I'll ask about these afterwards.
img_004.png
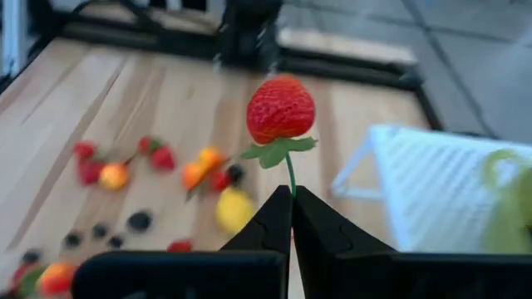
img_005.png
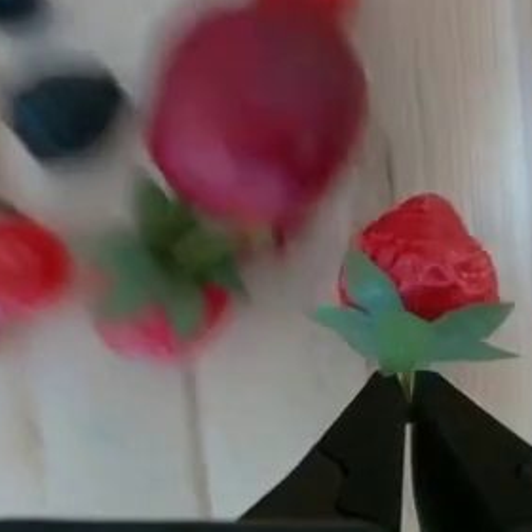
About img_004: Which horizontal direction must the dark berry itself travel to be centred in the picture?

right

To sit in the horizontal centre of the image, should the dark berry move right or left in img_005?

right

